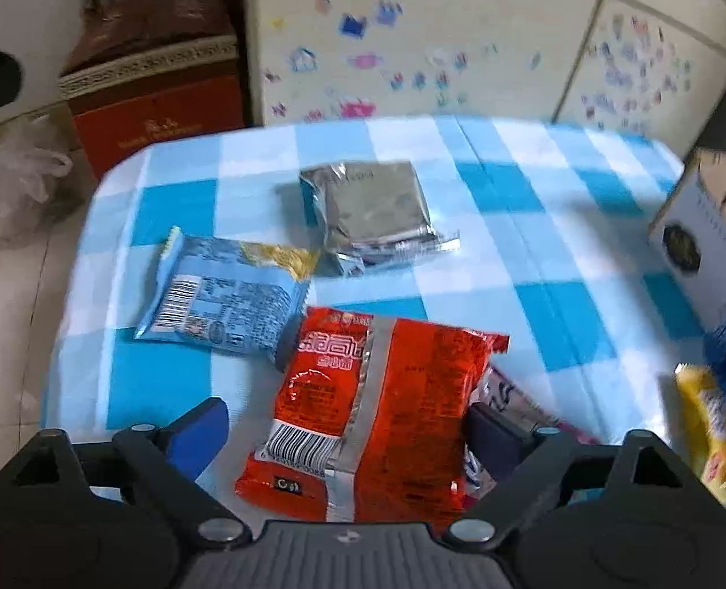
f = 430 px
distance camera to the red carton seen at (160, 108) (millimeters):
418
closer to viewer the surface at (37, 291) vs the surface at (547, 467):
surface at (547, 467)
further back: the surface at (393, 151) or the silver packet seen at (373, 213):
surface at (393, 151)
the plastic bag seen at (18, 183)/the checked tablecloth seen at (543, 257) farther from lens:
plastic bag
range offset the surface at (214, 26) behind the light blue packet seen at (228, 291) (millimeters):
187
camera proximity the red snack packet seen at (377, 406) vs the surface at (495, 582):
surface at (495, 582)
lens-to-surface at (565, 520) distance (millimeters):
57
